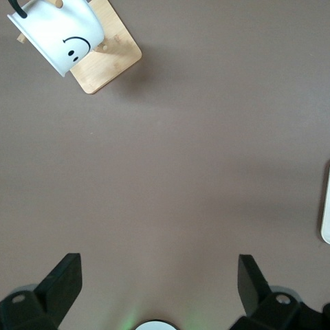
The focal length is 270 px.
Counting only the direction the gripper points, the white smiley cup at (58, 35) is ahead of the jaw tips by 19 centimetres.
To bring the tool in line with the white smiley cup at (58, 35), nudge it left.
